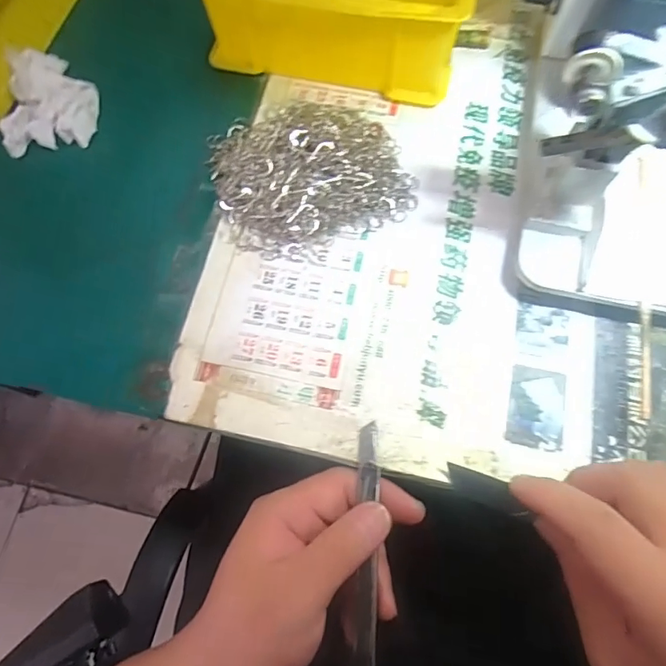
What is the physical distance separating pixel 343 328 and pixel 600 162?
0.531ft

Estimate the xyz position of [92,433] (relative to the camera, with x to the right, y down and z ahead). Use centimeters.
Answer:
(-49.1, 20.5, 99.2)

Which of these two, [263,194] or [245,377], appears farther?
[263,194]

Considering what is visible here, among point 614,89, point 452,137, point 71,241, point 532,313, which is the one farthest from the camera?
point 71,241

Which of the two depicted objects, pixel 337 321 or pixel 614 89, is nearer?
pixel 614 89

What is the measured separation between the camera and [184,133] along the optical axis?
46.4cm

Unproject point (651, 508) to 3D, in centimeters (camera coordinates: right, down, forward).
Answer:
(13.2, 7.2, 20.3)

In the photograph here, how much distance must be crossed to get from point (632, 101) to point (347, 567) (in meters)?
0.234

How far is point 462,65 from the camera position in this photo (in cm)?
35.4

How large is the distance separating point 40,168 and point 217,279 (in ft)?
0.658

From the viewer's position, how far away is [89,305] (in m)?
0.448

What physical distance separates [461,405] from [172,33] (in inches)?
16.34

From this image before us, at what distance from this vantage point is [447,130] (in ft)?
1.102

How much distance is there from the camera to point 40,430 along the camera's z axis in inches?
38.86

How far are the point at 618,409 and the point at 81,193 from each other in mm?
423

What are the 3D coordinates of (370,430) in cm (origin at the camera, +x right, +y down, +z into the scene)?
(2.1, 5.3, 26.7)

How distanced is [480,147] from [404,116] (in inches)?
2.24

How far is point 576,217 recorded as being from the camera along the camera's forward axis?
27.7cm

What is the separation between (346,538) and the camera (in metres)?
0.238

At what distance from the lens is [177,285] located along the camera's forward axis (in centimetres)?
29.9

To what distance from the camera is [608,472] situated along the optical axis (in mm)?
223

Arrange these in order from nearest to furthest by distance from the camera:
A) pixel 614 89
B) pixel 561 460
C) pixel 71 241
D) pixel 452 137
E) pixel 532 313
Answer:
1. pixel 614 89
2. pixel 561 460
3. pixel 532 313
4. pixel 452 137
5. pixel 71 241
